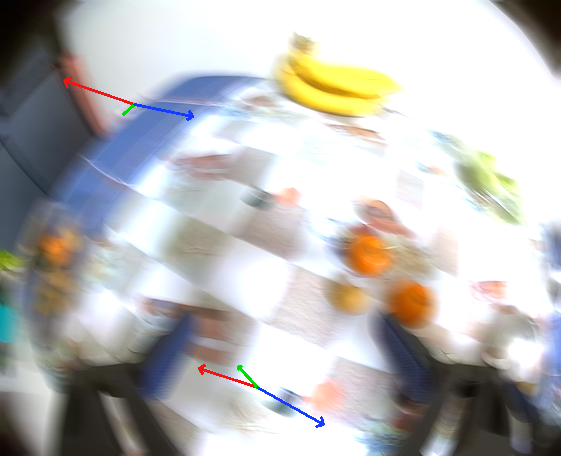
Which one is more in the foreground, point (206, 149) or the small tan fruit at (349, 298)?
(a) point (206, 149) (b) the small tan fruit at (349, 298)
(b)
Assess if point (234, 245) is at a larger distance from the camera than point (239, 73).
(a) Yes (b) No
(b)
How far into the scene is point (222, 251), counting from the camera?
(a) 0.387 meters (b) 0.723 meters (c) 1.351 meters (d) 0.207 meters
(d)
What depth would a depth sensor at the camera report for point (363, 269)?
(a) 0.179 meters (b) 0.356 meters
(a)
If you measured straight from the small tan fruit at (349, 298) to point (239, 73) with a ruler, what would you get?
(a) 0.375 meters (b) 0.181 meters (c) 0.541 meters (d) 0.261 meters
(c)
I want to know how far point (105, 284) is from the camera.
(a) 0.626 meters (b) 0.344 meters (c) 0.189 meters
(c)
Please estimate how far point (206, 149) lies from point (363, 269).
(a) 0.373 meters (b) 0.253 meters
(b)
